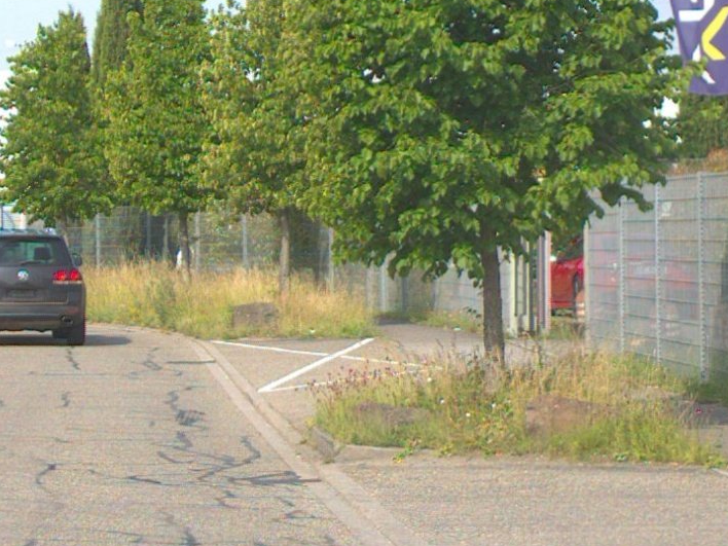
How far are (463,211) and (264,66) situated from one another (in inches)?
1061

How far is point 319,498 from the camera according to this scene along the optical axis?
900 inches

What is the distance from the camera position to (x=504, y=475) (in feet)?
77.6

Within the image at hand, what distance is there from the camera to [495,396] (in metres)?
26.9

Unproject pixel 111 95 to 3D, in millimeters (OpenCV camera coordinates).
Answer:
(-4910, -3441, 68408)

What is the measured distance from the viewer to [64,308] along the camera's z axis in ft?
165

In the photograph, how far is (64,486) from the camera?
2356cm

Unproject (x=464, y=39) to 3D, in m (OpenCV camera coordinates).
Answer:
(0.74, -1.71, 26.14)

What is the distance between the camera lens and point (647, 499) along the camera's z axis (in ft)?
70.4

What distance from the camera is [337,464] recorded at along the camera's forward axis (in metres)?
26.0

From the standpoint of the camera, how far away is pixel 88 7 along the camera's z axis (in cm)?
6842

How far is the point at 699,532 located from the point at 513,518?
5.67 feet

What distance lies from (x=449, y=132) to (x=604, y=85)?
1.28m

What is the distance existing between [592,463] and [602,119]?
3.44 meters

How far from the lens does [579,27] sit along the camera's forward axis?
26.6 meters

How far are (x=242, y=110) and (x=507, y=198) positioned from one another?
27194 millimetres

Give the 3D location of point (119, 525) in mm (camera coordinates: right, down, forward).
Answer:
(-1418, 1462, 20448)
